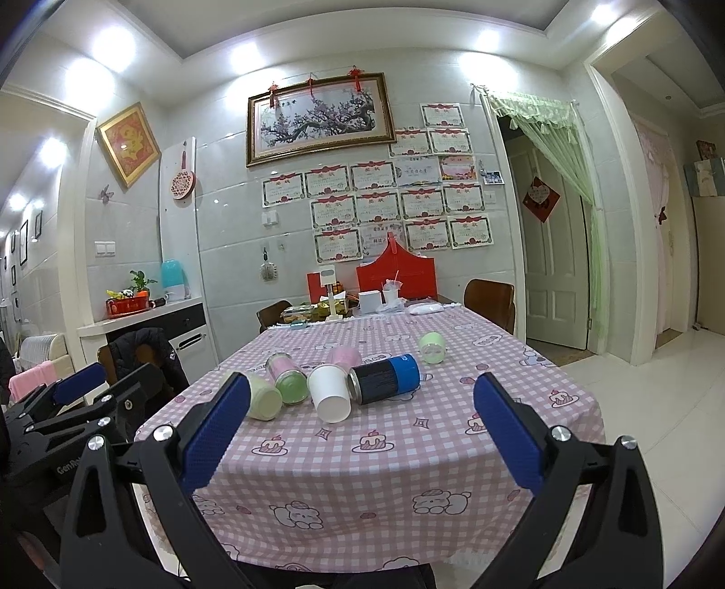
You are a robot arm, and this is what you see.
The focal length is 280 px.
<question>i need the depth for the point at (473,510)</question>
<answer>27 centimeters</answer>
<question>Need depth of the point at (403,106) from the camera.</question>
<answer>152 centimeters</answer>
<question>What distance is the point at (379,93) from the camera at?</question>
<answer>149 centimeters</answer>
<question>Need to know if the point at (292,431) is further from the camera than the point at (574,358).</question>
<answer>no</answer>
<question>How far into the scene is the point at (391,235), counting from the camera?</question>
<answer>145 centimeters</answer>
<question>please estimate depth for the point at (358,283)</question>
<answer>167 centimeters</answer>
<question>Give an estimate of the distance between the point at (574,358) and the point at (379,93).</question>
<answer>248 centimeters</answer>
